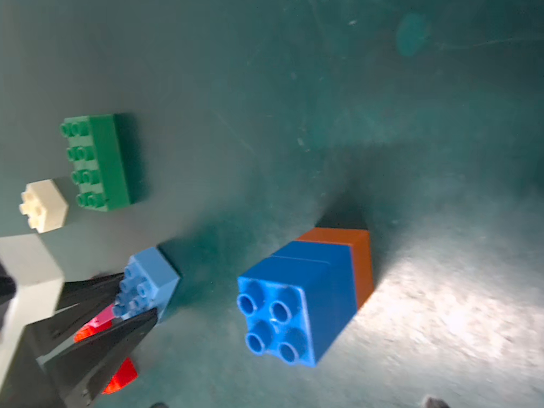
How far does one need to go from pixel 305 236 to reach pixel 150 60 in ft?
0.50

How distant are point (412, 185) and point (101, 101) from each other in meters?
0.24

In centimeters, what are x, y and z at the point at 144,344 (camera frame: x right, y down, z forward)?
(-11.3, 11.7, 32.4)

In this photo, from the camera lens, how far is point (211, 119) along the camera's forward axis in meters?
0.22

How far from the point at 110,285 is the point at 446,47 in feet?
0.85

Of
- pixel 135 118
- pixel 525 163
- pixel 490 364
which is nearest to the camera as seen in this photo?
pixel 525 163

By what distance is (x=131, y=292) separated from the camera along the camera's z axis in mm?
270

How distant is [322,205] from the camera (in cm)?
18.6

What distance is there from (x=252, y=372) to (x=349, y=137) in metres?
0.16

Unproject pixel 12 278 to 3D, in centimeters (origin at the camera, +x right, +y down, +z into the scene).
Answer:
(-12.5, 3.4, 17.9)

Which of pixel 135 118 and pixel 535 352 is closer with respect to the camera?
pixel 535 352

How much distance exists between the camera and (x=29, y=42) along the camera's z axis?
1.081ft

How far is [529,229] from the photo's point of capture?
133mm

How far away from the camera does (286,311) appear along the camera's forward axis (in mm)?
132

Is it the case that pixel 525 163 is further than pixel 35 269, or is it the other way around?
pixel 35 269

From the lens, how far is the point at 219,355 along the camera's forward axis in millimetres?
263

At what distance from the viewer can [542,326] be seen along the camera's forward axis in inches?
5.39

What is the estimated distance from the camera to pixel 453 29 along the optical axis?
137 millimetres

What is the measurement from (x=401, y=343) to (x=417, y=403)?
1.22 inches

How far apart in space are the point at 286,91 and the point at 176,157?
96mm

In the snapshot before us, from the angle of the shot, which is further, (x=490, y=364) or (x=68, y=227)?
(x=68, y=227)

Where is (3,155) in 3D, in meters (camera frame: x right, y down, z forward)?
(-0.298, -0.050, 0.419)

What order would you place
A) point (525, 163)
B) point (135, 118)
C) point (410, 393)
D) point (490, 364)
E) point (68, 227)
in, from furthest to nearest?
1. point (68, 227)
2. point (135, 118)
3. point (410, 393)
4. point (490, 364)
5. point (525, 163)
